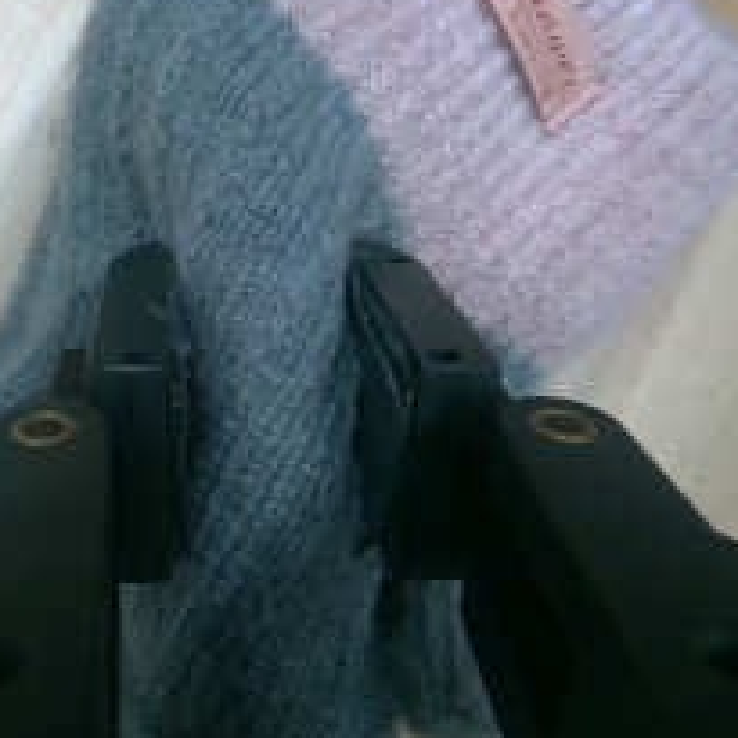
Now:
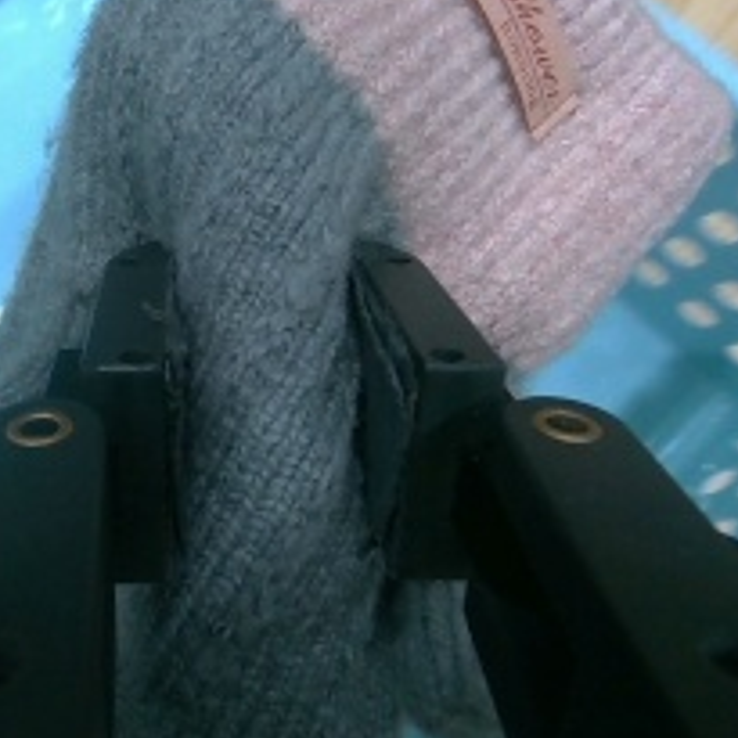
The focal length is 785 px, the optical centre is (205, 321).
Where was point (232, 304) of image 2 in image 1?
moved
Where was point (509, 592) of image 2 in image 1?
on the gripper
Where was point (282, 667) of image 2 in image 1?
moved
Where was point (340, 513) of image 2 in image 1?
moved
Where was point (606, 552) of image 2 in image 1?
on the gripper
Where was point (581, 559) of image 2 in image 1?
on the gripper
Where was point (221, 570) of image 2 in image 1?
moved
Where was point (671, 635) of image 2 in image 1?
on the gripper
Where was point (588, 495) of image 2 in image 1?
on the gripper
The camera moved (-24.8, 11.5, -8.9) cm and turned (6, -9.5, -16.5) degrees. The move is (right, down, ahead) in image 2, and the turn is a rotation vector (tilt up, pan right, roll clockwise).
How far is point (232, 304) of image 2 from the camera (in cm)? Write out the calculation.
In image 1: it moved, so can't triangulate
Estimated depth ≈ 9.7 cm
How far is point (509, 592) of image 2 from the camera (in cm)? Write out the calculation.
In image 1: it moves with the camera, so can't triangulate
Estimated depth ≈ 7.0 cm
